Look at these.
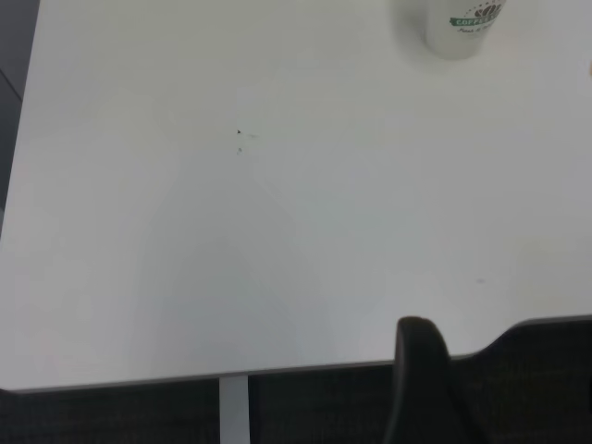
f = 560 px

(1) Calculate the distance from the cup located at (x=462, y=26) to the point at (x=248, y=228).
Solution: 285 mm.
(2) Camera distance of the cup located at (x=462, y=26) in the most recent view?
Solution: 553 mm.
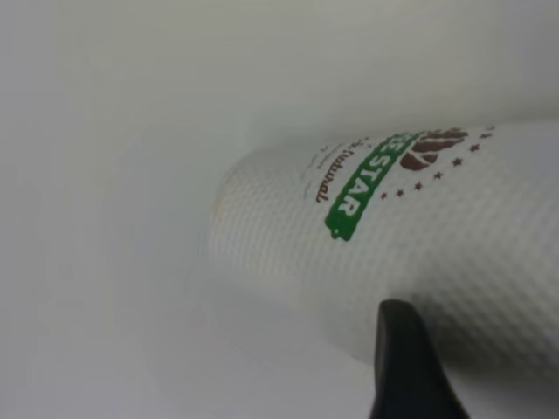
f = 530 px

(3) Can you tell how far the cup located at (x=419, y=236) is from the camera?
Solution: 134 mm.
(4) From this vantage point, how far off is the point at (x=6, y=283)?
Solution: 365 mm.
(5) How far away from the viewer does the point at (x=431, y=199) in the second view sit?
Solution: 136 mm.
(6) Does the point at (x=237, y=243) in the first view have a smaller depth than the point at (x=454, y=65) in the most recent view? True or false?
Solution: False.
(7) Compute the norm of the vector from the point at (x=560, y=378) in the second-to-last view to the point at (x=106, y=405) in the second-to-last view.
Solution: 1038 mm.
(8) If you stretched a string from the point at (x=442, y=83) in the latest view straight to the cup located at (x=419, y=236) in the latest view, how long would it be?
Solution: 90 mm.
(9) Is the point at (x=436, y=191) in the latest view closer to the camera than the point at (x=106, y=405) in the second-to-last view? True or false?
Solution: True.
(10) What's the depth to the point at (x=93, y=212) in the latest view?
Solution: 312 mm.
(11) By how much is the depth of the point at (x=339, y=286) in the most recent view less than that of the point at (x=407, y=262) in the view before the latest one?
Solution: 350 mm.
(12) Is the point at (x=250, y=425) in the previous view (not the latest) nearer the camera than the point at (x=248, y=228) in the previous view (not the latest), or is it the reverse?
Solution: The point at (x=248, y=228) in the previous view (not the latest).
